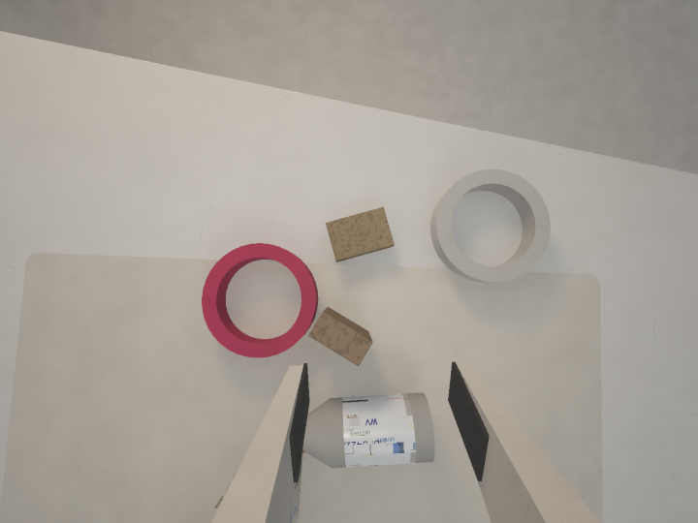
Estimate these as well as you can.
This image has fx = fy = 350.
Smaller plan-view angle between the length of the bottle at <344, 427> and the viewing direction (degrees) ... 89
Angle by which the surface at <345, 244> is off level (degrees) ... 0
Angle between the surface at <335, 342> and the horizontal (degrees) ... 0
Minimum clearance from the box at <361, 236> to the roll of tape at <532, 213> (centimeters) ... 3.8
